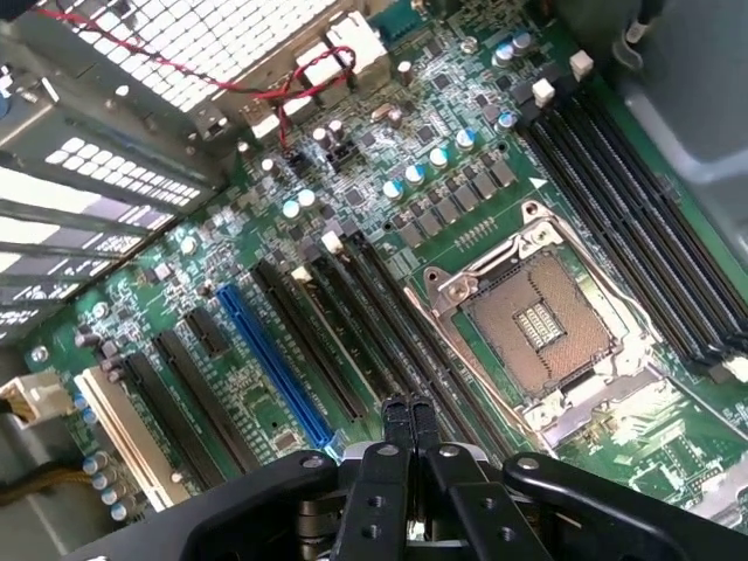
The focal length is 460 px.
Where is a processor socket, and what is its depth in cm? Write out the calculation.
Location: (541, 323)
Edges: (485, 252), (603, 401)
Size in pixels = sqrt((603 - 485)^2 + (401 - 252)^2) = 190 px
Actual size: about 8.5 cm
Depth = focal length * actual size / size in pixels = 460 * 8.5 / 190 = 20.6 cm
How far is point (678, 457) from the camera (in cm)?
21.0
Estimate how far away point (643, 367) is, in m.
0.20
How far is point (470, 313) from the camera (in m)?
0.22
